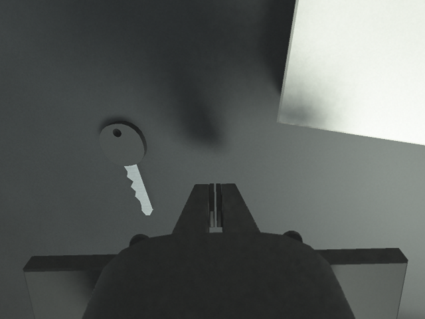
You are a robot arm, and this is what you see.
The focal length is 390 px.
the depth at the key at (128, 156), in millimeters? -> 174 millimeters or so.
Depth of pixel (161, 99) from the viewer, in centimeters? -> Estimated at 16.1 centimeters.
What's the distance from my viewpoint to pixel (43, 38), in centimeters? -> Pixel (43, 38) sits about 16.0 centimeters away.
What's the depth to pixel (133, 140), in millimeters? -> It's about 169 millimeters away.
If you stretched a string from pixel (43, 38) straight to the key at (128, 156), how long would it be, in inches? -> Close to 2.3 inches.
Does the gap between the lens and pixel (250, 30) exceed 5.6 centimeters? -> yes
